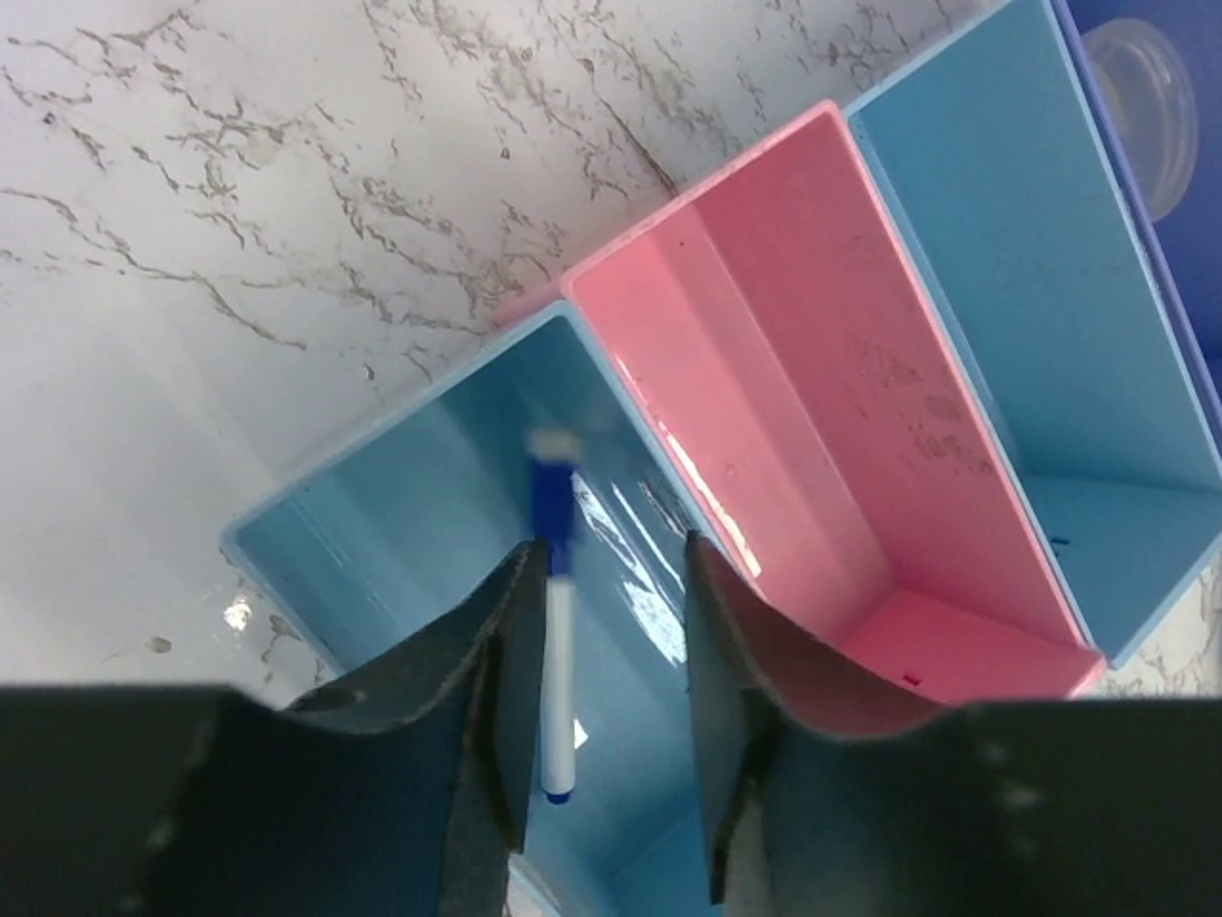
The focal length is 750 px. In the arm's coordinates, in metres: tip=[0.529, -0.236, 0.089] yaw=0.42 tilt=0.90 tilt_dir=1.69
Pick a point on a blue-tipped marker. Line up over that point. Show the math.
Blue-tipped marker: at (554, 449)
Spot straight below the gripper: (532, 519)
Error right in the image ≈ 0.007 m
Error up in the image ≈ 0.020 m
Image right, in the arm's axes = (cos(yaw), sin(yaw)) = (cos(0.42), sin(0.42)) = (0.913, 0.408)
Image up, in the arm's axes = (-sin(yaw), cos(yaw)) = (-0.408, 0.913)
Move = error right · image right + error up · image up = 0.007 · (0.913, 0.408) + 0.020 · (-0.408, 0.913) = (-0.002, 0.021) m
New position = tip + move = (0.529, -0.236) + (-0.002, 0.021) = (0.527, -0.215) m
Length of the move = √((-0.002)² + 0.021²) = 0.021 m
Lined up before the move (within 0.02 m)? 0.021 ≥ 0.02, so no
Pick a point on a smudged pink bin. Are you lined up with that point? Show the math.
Smudged pink bin: at (760, 314)
Spot straight below the gripper: (532, 519)
Error right in the image ≈ 0.071 m
Error up in the image ≈ 0.061 m
Image right, in the arm's axes = (cos(yaw), sin(yaw)) = (cos(0.42), sin(0.42)) = (0.913, 0.408)
Image up, in the arm's axes = (-sin(yaw), cos(yaw)) = (-0.408, 0.913)
Move = error right · image right + error up · image up = 0.071 · (0.913, 0.408) + 0.061 · (-0.408, 0.913) = (0.040, 0.085) m
New position = tip + move = (0.529, -0.236) + (0.040, 0.085) = (0.569, -0.151) m
Length of the move = √(0.040² + 0.085²) = 0.094 m
Lined up (within 0.02 m)? 0.094 ≥ 0.02, so no
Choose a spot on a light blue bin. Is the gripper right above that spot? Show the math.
Light blue bin: at (982, 148)
Spot straight below the gripper: (532, 519)
Error right in the image ≈ 0.127 m
Error up in the image ≈ 0.108 m
Image right, in the arm's axes = (cos(yaw), sin(yaw)) = (cos(0.42), sin(0.42)) = (0.913, 0.408)
Image up, in the arm's axes = (-sin(yaw), cos(yaw)) = (-0.408, 0.913)
Move = error right · image right + error up · image up = 0.127 · (0.913, 0.408) + 0.108 · (-0.408, 0.913) = (0.072, 0.150) m
New position = tip + move = (0.529, -0.236) + (0.072, 0.150) = (0.601, -0.086) m
Length of the move = √(0.072² + 0.150²) = 0.166 m
Lined up (within 0.02 m)? 0.166 ≥ 0.02, so no
